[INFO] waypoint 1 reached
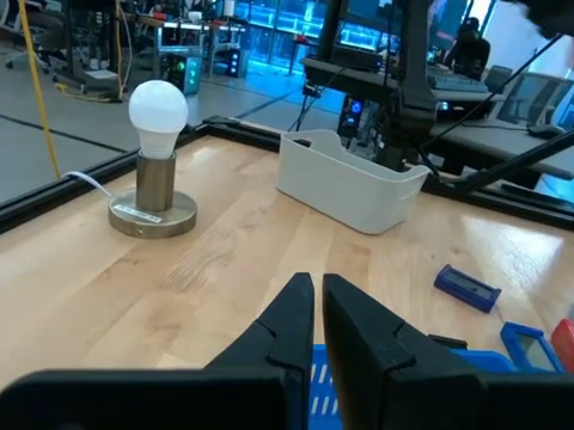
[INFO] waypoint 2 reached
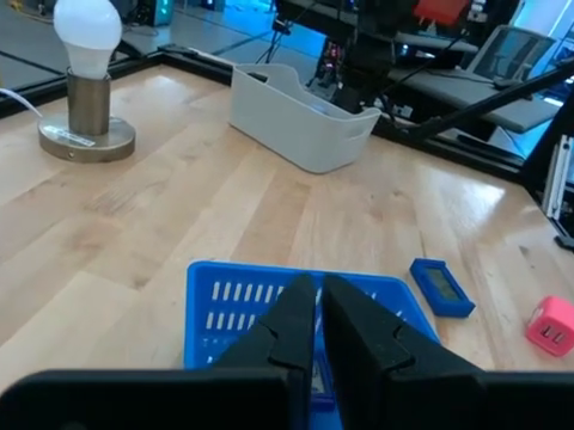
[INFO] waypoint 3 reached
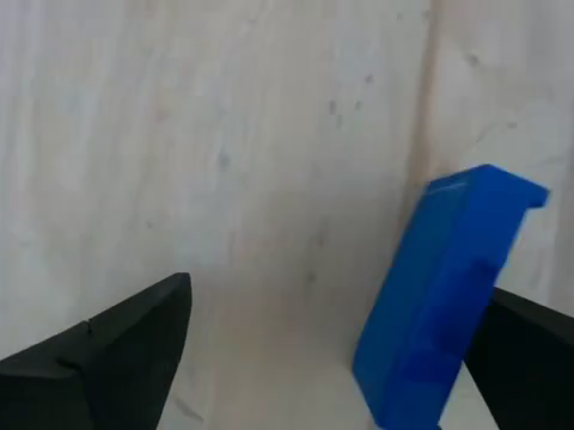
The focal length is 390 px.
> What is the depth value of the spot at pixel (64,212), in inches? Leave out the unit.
4.7
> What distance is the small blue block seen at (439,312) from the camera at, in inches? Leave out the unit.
3.6
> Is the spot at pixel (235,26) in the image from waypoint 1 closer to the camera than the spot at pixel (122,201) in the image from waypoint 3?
no
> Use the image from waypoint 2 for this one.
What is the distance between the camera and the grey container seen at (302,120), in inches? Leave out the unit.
19.6
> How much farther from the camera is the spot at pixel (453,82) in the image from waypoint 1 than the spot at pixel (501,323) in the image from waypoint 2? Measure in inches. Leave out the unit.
34.0
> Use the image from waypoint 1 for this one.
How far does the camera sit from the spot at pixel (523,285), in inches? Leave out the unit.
19.1
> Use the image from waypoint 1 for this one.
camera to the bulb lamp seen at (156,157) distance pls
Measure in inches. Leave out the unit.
16.0
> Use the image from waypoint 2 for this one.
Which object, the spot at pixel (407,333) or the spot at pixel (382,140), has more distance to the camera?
spot at pixel (382,140)
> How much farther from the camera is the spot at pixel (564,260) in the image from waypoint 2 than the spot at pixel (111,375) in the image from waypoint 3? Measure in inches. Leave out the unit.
17.7
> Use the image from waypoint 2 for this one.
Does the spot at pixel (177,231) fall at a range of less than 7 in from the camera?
no
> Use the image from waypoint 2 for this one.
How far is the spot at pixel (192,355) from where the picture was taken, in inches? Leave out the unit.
7.3
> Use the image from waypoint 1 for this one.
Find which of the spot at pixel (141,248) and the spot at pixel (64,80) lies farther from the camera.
spot at pixel (64,80)
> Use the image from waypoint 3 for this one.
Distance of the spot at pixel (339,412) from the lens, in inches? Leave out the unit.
4.5
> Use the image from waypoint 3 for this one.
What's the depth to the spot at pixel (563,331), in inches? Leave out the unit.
2.8
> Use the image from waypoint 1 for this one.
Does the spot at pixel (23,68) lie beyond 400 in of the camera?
no
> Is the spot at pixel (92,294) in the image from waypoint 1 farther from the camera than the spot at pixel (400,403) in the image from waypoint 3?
yes
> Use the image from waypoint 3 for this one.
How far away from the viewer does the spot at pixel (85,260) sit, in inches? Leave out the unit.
4.7
